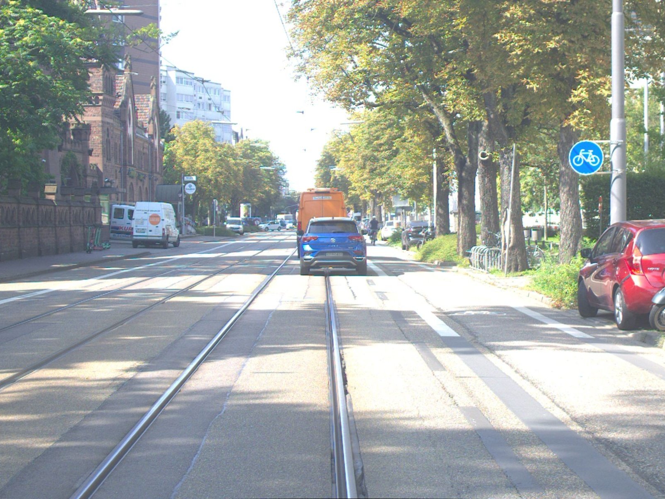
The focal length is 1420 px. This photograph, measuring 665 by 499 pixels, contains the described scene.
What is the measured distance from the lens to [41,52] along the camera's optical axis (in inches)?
1841

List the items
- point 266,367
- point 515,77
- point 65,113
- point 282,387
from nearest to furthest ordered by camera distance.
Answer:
point 282,387 → point 266,367 → point 515,77 → point 65,113

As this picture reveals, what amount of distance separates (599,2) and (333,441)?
1825 cm

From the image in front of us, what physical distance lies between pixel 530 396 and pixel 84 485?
5168 millimetres

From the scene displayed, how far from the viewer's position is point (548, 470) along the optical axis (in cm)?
862

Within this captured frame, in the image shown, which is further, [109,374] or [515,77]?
[515,77]

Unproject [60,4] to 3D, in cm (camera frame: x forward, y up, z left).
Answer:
(5416, 924, 1033)

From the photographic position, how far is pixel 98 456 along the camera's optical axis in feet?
29.5

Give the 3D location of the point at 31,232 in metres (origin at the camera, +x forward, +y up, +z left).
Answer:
(51.19, 0.59, 10.82)

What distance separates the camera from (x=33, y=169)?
59725mm

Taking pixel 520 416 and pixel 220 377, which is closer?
pixel 520 416

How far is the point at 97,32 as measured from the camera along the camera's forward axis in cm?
5032

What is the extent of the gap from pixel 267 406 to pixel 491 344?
6292mm

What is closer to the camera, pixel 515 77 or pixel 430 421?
pixel 430 421

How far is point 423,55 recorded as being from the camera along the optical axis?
165ft

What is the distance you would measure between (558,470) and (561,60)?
765 inches

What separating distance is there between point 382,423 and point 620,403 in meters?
2.31

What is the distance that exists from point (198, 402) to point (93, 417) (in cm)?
118

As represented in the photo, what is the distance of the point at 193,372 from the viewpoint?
14.0 metres

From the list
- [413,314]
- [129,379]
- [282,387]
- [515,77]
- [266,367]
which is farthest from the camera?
[515,77]

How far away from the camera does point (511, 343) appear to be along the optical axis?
1697cm

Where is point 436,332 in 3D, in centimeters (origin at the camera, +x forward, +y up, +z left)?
(1859, -108, -136)

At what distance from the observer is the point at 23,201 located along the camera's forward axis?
4998 cm
